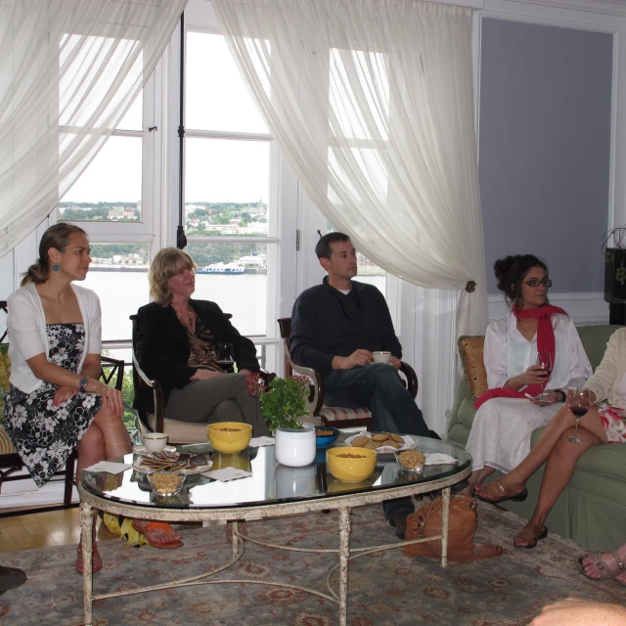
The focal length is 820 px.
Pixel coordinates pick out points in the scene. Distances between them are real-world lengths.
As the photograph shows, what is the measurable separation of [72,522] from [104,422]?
0.68 metres

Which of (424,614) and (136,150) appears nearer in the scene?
(424,614)

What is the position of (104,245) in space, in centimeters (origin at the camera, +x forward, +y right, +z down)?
(430, -110, -36)

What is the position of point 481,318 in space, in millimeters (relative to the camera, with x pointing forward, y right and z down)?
(4797, 988, 32)

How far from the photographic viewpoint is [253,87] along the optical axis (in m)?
4.25

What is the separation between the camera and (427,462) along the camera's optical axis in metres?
2.93

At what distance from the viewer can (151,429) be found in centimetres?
380

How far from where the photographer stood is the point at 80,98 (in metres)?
3.96

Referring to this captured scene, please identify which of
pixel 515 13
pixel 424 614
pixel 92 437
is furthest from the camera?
pixel 515 13

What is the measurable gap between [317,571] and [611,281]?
2.77 metres

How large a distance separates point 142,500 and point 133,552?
3.17 feet

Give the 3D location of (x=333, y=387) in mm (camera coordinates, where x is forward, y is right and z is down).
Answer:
(4156, 102, 380)

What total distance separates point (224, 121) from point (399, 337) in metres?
1.63

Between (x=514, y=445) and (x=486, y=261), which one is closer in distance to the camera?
(x=514, y=445)

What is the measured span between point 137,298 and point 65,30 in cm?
138

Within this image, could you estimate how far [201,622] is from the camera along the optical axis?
8.90 ft

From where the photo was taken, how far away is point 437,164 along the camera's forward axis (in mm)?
4676

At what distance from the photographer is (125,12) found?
403 centimetres

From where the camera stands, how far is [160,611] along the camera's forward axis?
9.14 ft

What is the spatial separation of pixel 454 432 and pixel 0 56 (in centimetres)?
292

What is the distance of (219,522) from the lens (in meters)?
3.69

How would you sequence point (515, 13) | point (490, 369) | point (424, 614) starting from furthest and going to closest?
1. point (515, 13)
2. point (490, 369)
3. point (424, 614)
